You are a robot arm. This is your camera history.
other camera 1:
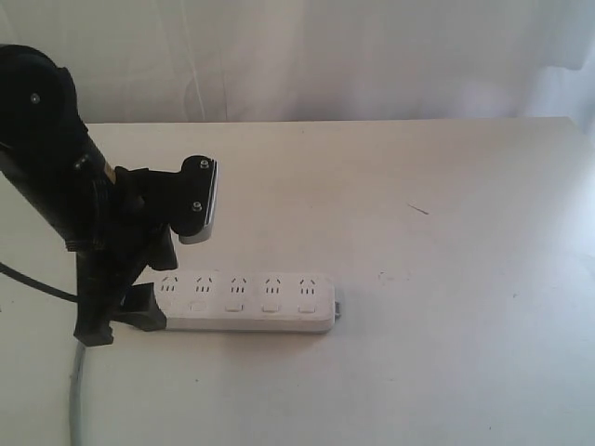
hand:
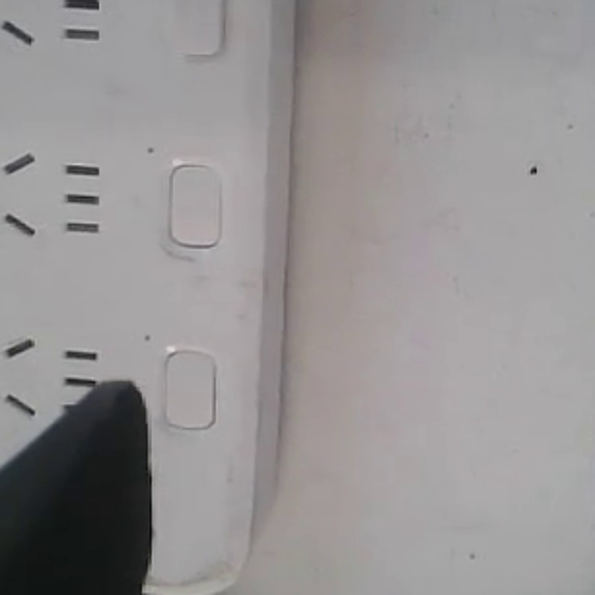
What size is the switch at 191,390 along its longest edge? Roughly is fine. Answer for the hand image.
2 centimeters
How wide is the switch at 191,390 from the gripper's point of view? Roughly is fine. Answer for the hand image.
1 centimeter
